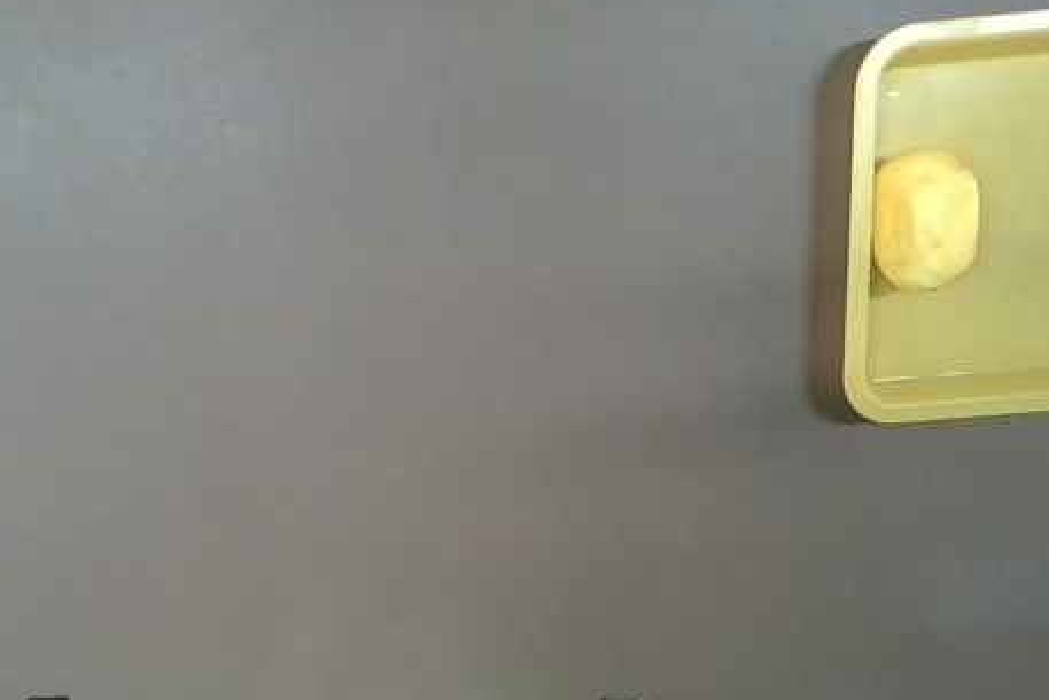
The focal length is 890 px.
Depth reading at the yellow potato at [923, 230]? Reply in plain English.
The yellow potato at [923, 230] appears at a camera distance of 57.2 centimeters.
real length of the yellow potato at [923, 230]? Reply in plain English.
The longest measurement of the yellow potato at [923, 230] is around 8.9 centimeters.
